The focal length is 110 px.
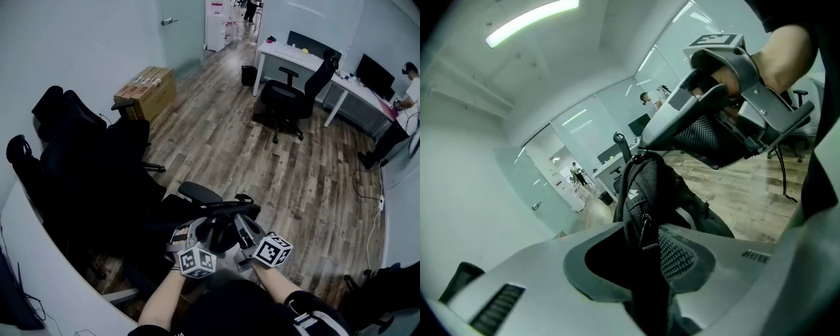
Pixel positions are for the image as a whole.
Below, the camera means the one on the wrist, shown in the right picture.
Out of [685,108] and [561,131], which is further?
[561,131]

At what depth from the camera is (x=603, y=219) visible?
2163mm

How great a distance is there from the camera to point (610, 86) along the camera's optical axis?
9.390ft

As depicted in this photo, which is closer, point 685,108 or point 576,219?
point 685,108

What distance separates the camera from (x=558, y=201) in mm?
2480

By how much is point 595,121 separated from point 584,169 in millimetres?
1351

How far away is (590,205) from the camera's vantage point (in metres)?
3.455

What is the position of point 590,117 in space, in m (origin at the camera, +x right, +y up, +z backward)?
(-1.099, 1.408, -2.779)

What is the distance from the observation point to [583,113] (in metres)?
2.713

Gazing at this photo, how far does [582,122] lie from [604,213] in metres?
2.441

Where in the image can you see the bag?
[647, 189]

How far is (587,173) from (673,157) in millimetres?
2344

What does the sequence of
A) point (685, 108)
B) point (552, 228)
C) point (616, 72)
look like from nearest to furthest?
point (685, 108) → point (552, 228) → point (616, 72)

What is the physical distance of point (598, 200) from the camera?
333.4cm

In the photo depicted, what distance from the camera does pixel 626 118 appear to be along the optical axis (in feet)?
10.058

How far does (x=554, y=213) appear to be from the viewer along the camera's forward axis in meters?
2.104

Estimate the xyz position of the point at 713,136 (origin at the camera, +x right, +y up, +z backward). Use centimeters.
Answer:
(10.7, 4.1, -11.4)

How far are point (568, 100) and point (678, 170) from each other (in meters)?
3.371
